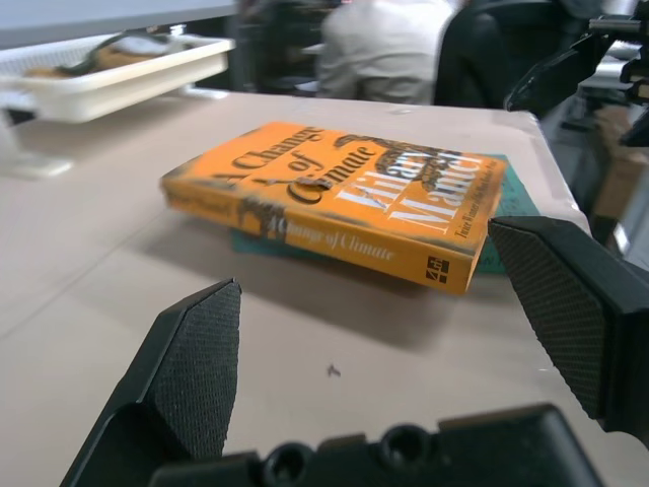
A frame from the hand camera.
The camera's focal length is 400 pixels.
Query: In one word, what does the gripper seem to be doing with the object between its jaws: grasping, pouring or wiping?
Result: Grasping
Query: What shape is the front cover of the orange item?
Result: Rectangular
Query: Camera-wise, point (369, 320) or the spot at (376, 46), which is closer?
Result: point (369, 320)
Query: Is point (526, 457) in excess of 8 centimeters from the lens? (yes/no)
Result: no
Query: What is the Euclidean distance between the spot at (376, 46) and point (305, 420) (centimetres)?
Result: 90.6
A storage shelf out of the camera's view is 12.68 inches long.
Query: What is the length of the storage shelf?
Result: The storage shelf is 12.68 inches long.
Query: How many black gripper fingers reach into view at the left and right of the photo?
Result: Two fingers
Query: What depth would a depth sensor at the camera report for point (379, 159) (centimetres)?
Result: 32.7
